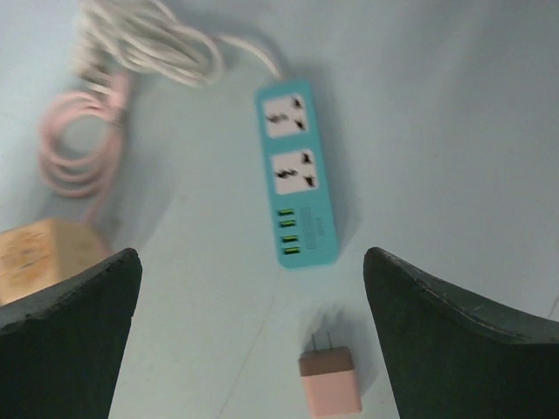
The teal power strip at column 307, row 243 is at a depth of 29.6 centimeters.
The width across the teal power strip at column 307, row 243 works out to 4.7 centimeters.
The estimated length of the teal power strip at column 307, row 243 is 15.7 centimeters.
